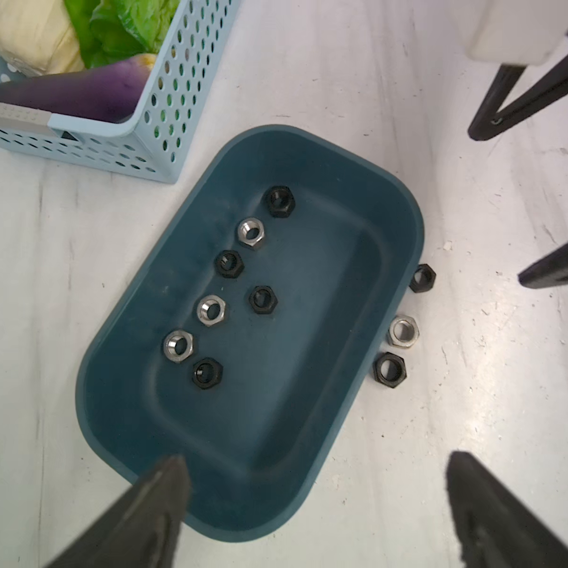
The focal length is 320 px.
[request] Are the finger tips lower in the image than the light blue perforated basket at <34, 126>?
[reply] Yes.
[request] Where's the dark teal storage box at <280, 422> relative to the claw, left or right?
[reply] Left, that's it.
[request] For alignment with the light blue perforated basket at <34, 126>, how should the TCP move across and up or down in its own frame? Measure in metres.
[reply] To line the gripper up with the light blue perforated basket at <34, 126> in its own frame, it should move 0.192 metres to the left and 0.080 metres up.
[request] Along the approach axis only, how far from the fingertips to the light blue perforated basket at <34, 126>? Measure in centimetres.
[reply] The light blue perforated basket at <34, 126> is 18.9 centimetres ahead.
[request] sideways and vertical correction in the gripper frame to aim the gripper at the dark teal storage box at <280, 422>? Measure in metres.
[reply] In the end effector's frame, pointing the fingers straight at the dark teal storage box at <280, 422> calls for a shift of 0.017 metres to the left and 0.113 metres down.
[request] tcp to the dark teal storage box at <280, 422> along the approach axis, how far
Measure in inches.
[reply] The dark teal storage box at <280, 422> is 4.4 inches ahead.
